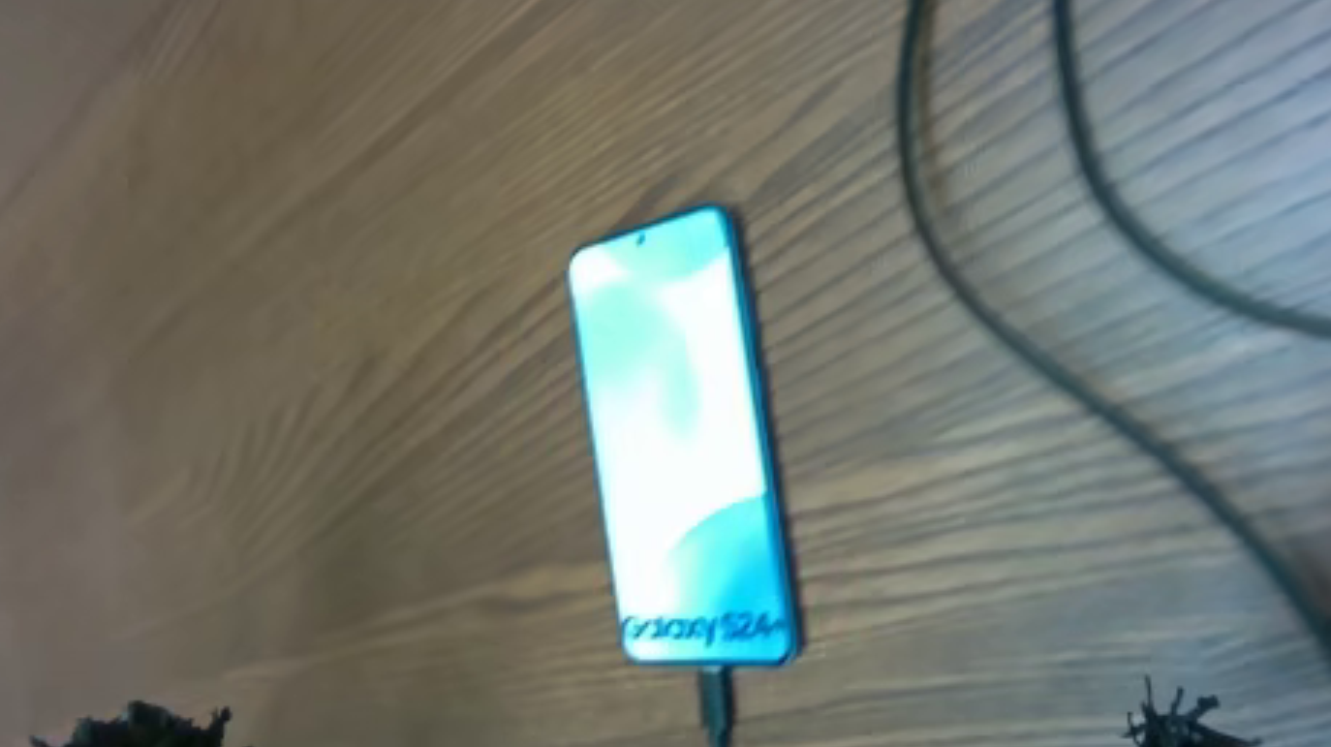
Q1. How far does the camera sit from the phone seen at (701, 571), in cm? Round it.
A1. about 33 centimetres

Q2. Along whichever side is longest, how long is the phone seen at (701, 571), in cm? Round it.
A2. about 16 centimetres

